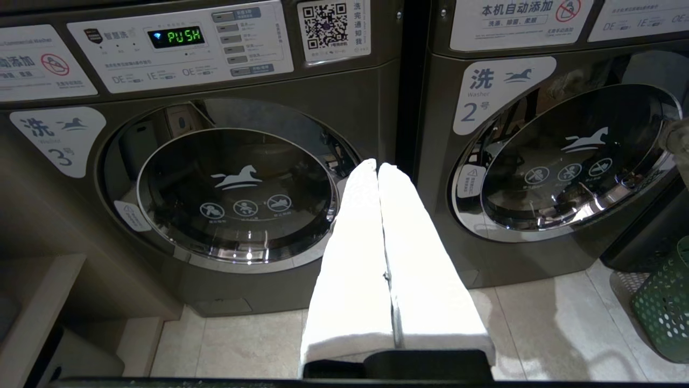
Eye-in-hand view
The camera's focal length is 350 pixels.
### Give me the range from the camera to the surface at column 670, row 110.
0.691 meters.

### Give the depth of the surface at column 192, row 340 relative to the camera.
1.167 meters.

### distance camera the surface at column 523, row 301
1.172 meters.

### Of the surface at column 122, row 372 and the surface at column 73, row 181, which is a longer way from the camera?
The surface at column 122, row 372.

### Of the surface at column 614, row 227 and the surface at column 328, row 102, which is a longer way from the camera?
The surface at column 614, row 227.

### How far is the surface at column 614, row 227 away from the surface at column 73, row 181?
1.334 meters.

